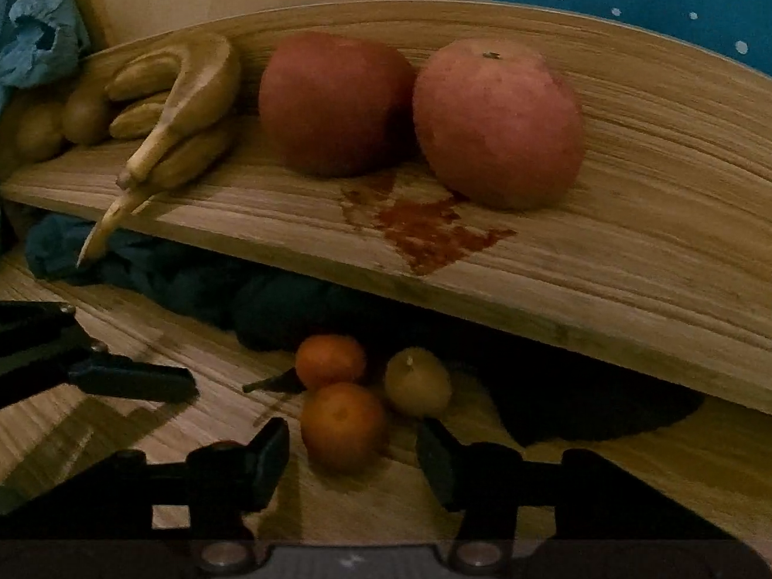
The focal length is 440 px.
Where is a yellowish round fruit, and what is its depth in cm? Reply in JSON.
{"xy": [417, 381], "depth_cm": 15.9}
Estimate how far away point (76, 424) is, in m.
0.186
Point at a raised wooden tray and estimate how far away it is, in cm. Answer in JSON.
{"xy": [641, 244], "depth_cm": 12.7}
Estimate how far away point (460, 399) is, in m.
0.174
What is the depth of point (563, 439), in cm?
15.3
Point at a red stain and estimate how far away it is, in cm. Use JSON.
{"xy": [430, 226], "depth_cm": 14.6}
